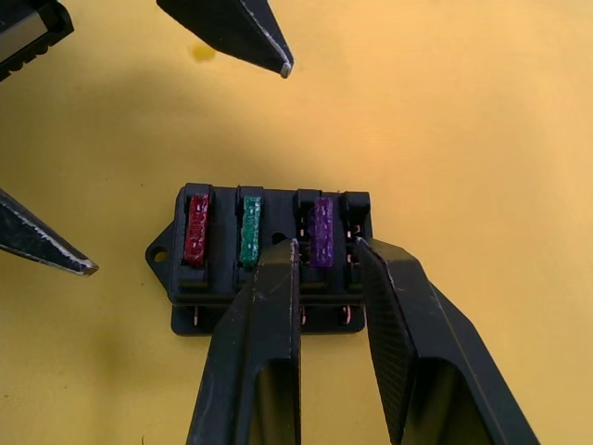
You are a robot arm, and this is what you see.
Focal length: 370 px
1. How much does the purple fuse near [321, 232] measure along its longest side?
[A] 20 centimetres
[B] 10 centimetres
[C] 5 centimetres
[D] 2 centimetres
[D] 2 centimetres
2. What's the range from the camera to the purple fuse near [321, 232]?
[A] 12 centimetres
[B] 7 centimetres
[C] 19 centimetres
[A] 12 centimetres
